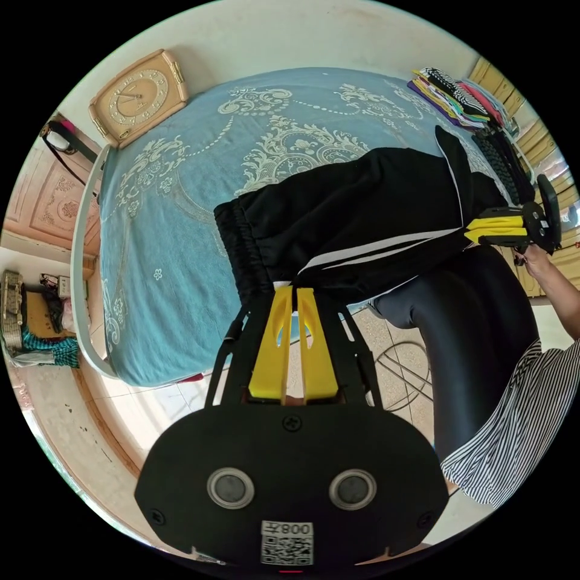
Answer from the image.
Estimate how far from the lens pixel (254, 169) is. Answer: 25.2 cm
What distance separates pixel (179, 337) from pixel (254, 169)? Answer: 31.2 cm
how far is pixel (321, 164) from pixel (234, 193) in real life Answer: 16.4 cm
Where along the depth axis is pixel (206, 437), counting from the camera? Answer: 4.0 cm
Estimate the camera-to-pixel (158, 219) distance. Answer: 24.8 cm
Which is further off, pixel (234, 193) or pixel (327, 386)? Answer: pixel (234, 193)
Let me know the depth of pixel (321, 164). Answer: 25.2 cm
